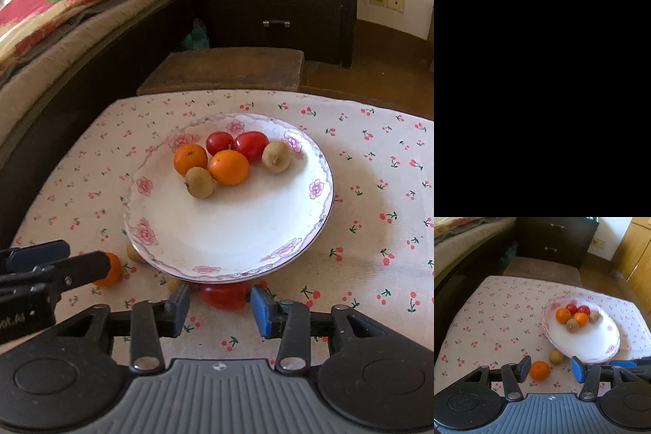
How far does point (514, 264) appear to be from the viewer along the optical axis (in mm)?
422

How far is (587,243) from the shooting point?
29.43 inches

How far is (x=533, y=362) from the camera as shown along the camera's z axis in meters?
0.214

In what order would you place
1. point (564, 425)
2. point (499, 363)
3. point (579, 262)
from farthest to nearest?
point (579, 262), point (499, 363), point (564, 425)

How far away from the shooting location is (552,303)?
283 millimetres

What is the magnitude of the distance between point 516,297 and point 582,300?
17.3cm

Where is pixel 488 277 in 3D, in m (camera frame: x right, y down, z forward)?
(-0.179, -0.160, 0.366)

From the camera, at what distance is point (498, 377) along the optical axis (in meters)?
0.089

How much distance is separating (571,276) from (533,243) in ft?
1.898

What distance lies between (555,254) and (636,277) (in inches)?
27.92

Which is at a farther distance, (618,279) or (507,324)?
(618,279)

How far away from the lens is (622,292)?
3.203 ft

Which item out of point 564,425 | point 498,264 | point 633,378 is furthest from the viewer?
point 498,264

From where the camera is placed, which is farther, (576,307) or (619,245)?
(619,245)

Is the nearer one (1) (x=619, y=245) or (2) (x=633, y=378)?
(2) (x=633, y=378)

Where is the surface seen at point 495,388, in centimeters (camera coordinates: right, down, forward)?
(-7.8, 9.8, 17.2)

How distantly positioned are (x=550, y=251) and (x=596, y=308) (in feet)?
2.458

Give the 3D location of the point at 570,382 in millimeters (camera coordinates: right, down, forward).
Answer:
(48, 102, 201)

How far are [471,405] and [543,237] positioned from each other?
3.192 feet

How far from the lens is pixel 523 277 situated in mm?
389

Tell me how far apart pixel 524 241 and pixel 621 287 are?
96.7 centimetres

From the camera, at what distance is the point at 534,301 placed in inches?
12.70

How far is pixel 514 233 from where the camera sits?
2.206 ft
